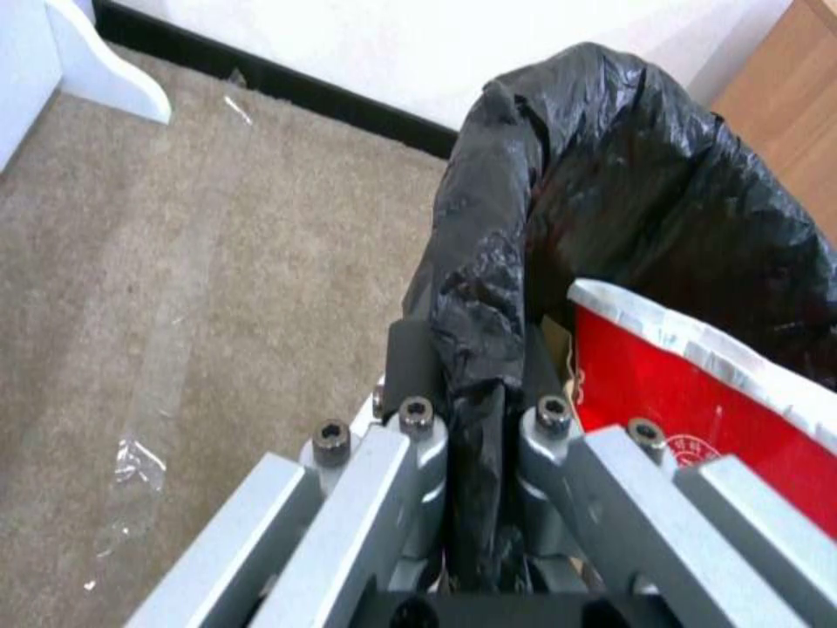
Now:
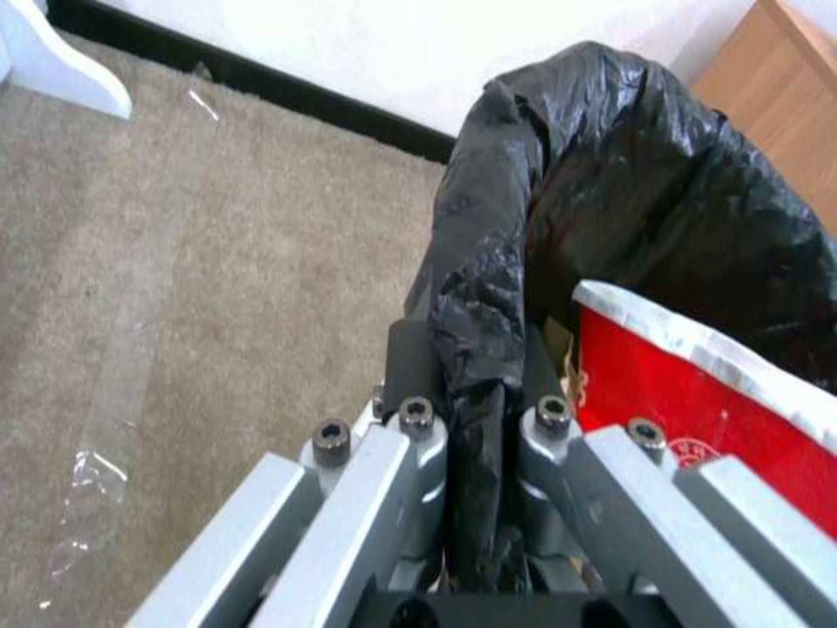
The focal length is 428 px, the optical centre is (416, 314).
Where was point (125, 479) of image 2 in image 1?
[164, 468]
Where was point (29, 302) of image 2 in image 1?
[76, 296]
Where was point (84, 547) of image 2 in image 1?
[126, 531]
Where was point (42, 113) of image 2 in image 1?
[89, 119]
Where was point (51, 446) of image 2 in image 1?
[96, 433]
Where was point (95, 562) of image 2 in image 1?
[136, 546]
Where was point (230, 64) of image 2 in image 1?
[263, 70]
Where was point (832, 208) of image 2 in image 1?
out of view
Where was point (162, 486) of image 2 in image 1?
[199, 476]
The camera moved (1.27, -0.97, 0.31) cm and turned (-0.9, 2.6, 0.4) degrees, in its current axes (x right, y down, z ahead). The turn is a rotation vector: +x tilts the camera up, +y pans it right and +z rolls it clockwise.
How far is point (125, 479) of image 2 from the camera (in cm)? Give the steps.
Same point in image 1: (164, 468)
Lens distortion: small, but non-square pixels can throw off triangulation
Depth by eye: about 44.1 cm
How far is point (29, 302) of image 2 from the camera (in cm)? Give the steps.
Same point in image 1: (76, 296)
Lens distortion: small
Corrected for the turn = (76, 296) rotated by (0.9, -2.6, -0.4) degrees = (43, 291)
Disparity in x = 43 - 29 = 14 px
Pixels from centre = 43 - 416 = -373 px
Depth = (focal length * move right - pixels from centre * move ahead) / disparity = (428 * 1.27 - (-373) * 0.31) / 14 = (543.56 - (-115.63)) / 14 = 659.19 / 14 = 47.1 cm
